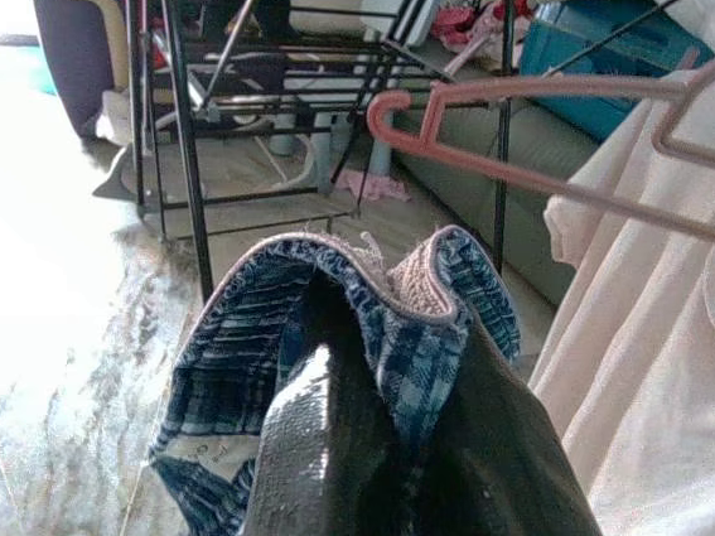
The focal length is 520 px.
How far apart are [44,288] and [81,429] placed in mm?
369

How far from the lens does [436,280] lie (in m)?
0.068

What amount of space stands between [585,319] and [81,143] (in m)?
1.534

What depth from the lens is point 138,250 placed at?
1.190 metres

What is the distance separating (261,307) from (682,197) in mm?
414

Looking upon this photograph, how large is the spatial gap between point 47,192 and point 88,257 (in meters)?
0.304

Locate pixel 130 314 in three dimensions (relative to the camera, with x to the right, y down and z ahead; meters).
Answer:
(-0.460, 0.095, 1.033)

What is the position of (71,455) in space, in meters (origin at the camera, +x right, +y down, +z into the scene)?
(-0.445, 0.292, 0.791)

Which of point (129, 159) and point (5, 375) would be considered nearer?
point (5, 375)

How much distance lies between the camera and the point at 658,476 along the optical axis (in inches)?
20.31

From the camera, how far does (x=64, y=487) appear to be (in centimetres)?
75.4

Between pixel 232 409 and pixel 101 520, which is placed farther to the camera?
pixel 101 520

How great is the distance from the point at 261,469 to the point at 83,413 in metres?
0.934

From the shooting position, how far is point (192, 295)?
1106 mm

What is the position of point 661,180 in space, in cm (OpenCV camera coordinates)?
(24.0, -6.9, 40.4)

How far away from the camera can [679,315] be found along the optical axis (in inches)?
17.39

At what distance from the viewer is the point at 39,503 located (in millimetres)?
731

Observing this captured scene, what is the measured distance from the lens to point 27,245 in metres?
1.135

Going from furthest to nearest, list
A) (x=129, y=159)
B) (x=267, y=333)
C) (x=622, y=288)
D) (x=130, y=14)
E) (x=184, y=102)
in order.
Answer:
1. (x=129, y=159)
2. (x=130, y=14)
3. (x=184, y=102)
4. (x=622, y=288)
5. (x=267, y=333)

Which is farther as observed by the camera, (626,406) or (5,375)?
(5,375)

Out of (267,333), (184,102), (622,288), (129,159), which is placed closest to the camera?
(267,333)

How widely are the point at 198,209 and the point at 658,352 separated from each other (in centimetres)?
55.1

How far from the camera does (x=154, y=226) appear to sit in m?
1.267
